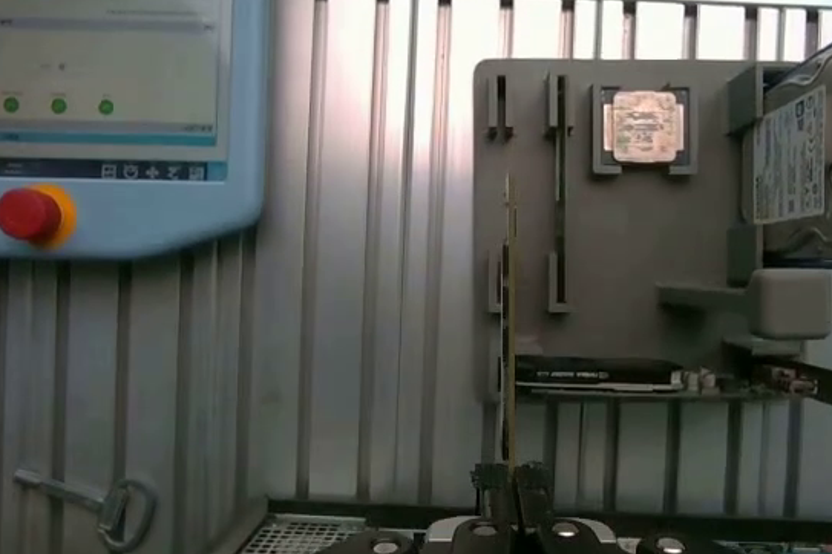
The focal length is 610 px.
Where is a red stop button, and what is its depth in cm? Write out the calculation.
Location: (26, 213)
Endpoints: (22, 238), (35, 189)
Apparent span = sqrt((35 - 22)**2 + (238 - 189)**2) = 51 px
True span ~ 2.8 cm
Depth = focal length * true span / apparent span = 610 * 2.8 / 51 = 33.5 cm
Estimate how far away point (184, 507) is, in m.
0.384
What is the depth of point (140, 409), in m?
0.384
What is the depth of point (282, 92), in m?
0.383
